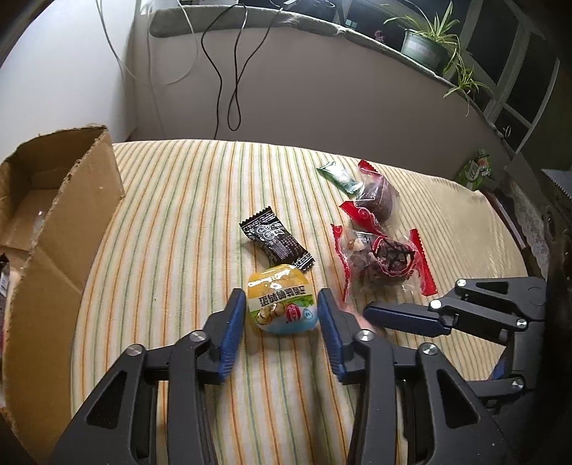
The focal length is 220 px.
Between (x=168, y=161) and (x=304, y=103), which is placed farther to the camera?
(x=304, y=103)

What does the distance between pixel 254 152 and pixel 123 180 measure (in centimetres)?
13.5

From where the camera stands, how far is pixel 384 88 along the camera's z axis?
429 mm

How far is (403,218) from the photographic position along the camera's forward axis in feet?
0.69

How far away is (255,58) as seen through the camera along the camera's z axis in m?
0.36

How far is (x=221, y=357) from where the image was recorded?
71mm

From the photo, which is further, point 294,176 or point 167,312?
point 294,176

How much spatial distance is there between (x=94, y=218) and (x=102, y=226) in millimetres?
14

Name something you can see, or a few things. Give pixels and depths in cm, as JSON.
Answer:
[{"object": "striped cloth", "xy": [179, 250], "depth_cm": 13.5}, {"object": "yellow egg snack", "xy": [282, 304], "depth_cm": 11.1}]

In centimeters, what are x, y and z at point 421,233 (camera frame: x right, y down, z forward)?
(15.0, -0.4, 20.3)

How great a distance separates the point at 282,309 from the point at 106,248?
12.9cm

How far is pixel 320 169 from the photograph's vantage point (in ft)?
0.72

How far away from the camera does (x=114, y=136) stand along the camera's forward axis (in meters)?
0.34

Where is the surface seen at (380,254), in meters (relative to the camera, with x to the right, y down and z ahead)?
(0.064, 0.011, 0.134)

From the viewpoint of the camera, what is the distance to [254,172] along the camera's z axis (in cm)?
19.6

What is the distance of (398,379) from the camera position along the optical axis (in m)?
0.06

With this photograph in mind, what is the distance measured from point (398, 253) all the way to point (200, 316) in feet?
0.43

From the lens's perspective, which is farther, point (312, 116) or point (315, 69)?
point (312, 116)
